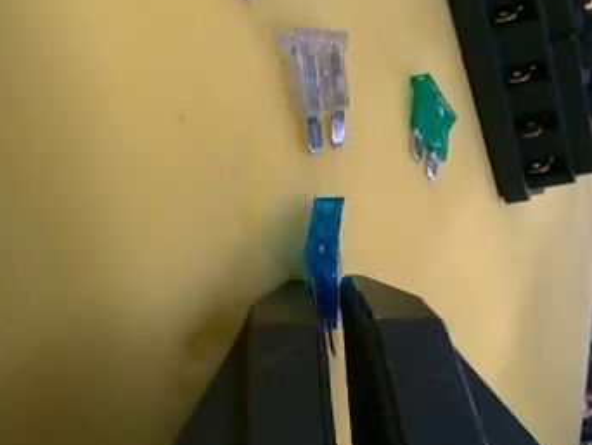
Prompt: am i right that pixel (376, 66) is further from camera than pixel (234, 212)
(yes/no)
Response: yes

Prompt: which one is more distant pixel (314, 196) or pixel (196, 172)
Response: pixel (314, 196)

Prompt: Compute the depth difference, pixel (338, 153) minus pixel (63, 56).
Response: around 2.0 inches

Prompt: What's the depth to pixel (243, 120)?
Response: around 3.9 inches

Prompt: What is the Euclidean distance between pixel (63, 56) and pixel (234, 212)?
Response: around 1.3 inches

